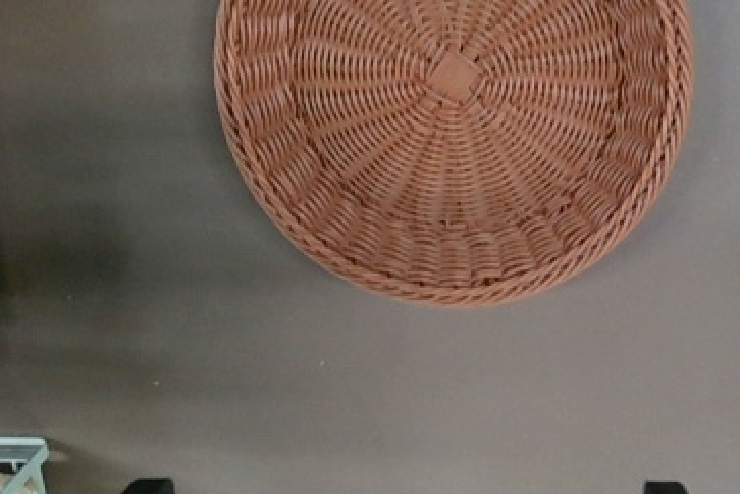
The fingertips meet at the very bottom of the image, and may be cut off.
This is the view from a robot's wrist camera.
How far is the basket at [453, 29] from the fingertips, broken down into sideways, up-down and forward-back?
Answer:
Right by 0 cm, up by 13 cm and forward by 38 cm.
